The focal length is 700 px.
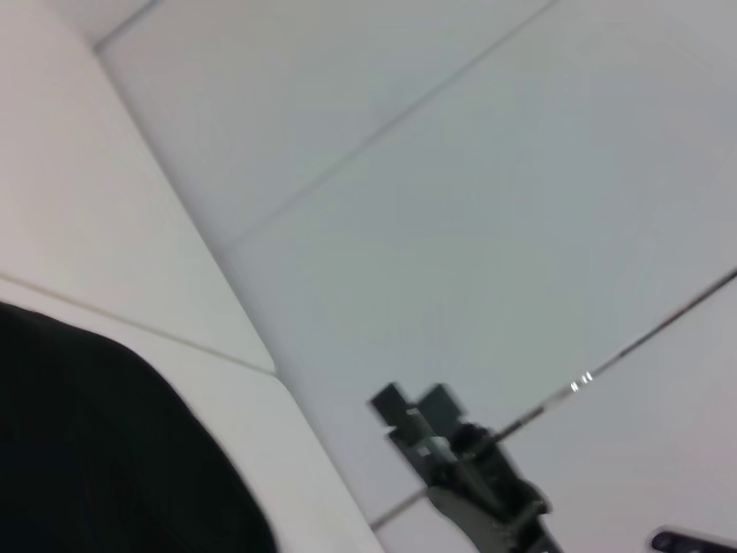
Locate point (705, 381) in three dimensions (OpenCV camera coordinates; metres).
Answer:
(0.322, 0.094, 0.662)

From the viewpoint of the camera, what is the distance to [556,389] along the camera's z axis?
69.7 centimetres

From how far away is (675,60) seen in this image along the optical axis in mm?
725

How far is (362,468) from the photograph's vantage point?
2.417 feet

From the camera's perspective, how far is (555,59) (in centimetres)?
76.0

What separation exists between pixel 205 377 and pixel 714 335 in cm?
47.0

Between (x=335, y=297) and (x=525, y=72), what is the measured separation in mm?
322

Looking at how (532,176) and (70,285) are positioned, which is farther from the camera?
(532,176)

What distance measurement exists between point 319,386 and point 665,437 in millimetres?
347

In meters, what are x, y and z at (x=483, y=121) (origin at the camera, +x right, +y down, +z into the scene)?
(0.134, -0.174, 0.769)

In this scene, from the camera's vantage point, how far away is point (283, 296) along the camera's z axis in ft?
2.619

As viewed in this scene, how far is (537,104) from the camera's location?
2.479ft

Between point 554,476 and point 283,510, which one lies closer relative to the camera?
point 283,510

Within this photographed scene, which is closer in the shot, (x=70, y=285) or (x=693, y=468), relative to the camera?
(x=70, y=285)

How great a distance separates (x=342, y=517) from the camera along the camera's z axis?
2.200ft

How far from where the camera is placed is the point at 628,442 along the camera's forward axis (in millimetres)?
670

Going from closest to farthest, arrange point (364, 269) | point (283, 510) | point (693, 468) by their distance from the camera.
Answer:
1. point (283, 510)
2. point (693, 468)
3. point (364, 269)

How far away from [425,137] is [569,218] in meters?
0.182

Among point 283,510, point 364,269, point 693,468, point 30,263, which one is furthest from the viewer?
point 364,269

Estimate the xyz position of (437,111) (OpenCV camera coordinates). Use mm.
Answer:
(85, -190, 786)

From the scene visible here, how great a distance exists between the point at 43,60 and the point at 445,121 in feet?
1.391

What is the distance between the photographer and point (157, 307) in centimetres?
58.0

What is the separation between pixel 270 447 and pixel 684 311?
41.1cm
